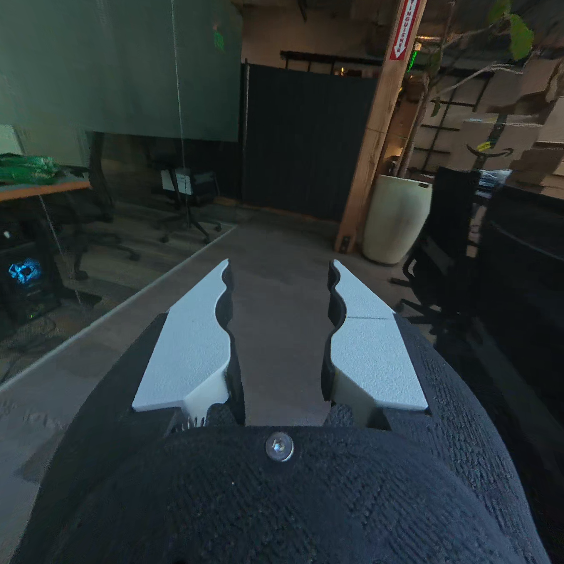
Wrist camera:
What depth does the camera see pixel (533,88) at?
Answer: About 3.95 metres
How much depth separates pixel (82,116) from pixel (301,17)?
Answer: About 2.63 metres
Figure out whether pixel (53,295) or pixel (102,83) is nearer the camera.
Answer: Pixel (102,83)
